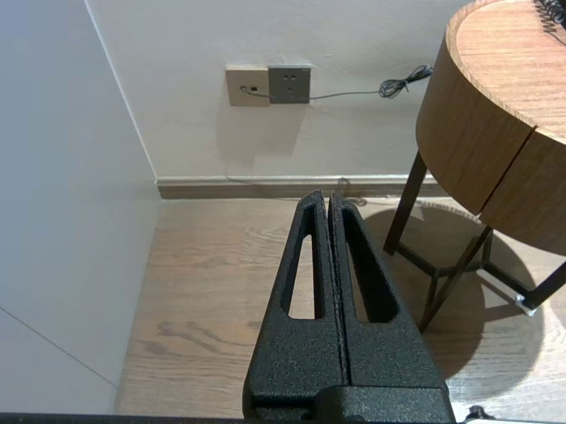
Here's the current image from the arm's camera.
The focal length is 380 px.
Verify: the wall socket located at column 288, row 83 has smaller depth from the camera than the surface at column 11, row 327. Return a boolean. False
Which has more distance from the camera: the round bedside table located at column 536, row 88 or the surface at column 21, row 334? The surface at column 21, row 334
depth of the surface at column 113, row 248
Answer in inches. About 31.7 inches
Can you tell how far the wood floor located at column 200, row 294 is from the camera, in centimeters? About 94.3 centimeters
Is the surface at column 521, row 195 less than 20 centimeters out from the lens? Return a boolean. False
